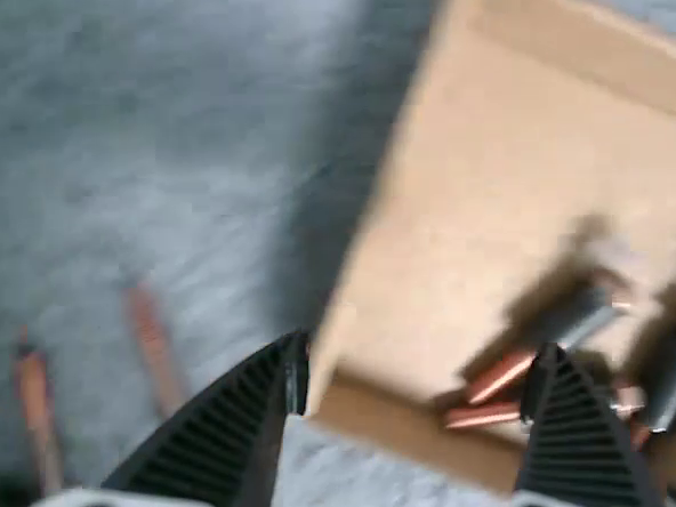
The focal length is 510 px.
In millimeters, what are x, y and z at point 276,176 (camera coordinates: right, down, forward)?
(-24, -30, 202)

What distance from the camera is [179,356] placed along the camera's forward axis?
0.214 meters

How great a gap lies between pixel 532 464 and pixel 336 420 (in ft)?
0.364

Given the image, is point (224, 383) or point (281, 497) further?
point (281, 497)

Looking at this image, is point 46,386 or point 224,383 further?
point 46,386

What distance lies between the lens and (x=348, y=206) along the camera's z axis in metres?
0.203

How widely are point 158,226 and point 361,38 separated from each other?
0.107 meters

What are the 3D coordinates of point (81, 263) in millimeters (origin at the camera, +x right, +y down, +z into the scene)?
(-102, 4, 208)

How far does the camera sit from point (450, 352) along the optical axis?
0.212 metres

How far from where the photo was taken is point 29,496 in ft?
0.741

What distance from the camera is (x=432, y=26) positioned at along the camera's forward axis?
0.629ft

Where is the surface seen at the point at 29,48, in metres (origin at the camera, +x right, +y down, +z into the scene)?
(-0.115, -0.076, 0.194)

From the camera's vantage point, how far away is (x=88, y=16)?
0.192 meters

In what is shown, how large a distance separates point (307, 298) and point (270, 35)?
10.2cm

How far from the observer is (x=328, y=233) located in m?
0.205

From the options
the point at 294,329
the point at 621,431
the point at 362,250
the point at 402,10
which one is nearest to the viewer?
the point at 621,431

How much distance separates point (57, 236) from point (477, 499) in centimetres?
20.6

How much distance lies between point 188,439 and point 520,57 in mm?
174

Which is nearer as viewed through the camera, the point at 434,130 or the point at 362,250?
the point at 362,250

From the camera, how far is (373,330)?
21.1cm

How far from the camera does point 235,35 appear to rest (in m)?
0.193

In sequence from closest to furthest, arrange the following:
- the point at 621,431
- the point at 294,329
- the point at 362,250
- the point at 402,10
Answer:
1. the point at 621,431
2. the point at 362,250
3. the point at 402,10
4. the point at 294,329

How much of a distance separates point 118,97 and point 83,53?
0.020 metres
